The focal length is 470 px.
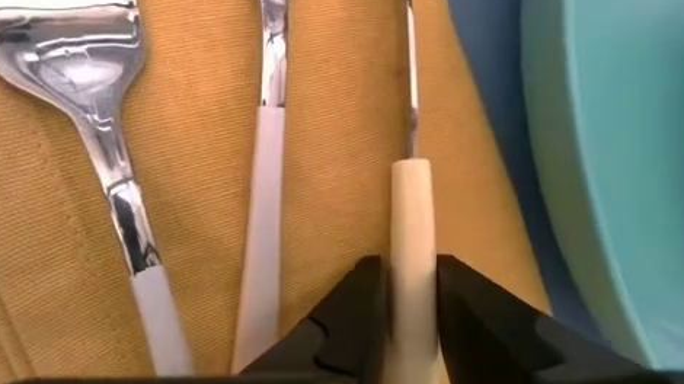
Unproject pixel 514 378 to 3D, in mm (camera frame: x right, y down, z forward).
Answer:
(23, 25, 61)

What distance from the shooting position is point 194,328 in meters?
0.089

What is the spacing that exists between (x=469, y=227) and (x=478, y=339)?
0.038 meters

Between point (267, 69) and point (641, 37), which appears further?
point (641, 37)

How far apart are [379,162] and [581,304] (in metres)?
0.078

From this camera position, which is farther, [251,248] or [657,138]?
[657,138]

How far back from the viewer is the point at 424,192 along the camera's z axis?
0.095m

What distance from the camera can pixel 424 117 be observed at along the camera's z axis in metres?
0.105

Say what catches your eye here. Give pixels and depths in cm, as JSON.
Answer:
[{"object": "fork", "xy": [64, 24], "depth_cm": 7.9}, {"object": "knife", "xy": [409, 140], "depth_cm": 10.2}, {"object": "blade", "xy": [408, 24], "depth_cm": 10.6}, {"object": "yellow napkin", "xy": [6, 255], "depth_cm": 7.8}, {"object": "spoon", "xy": [271, 96], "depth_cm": 9.3}]

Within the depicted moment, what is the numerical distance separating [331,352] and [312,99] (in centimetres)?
5.3

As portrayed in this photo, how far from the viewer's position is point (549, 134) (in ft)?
0.339

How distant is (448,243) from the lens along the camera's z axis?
106 millimetres

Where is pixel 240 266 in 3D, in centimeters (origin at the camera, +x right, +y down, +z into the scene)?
(-1.9, 1.4, 8.9)

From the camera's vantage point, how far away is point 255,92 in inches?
3.70

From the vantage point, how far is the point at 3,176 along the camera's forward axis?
0.078 meters

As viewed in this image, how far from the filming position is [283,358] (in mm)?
62

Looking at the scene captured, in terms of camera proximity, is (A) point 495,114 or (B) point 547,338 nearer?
(B) point 547,338
